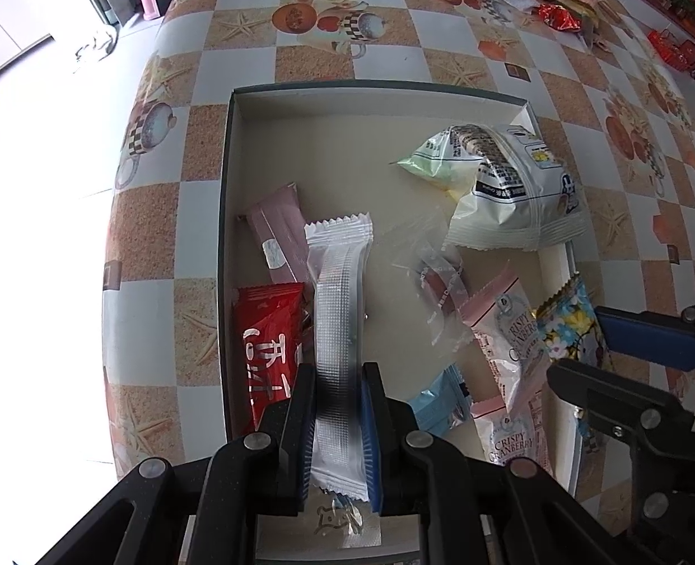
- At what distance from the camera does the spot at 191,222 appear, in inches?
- 7.7 in
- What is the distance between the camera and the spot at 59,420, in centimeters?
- 61.6 cm
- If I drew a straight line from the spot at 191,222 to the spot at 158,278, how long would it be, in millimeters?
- 40 mm
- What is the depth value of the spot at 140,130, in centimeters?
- 20.7 cm
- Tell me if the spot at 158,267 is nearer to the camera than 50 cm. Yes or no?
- Yes
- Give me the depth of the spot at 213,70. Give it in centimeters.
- 22.6 cm
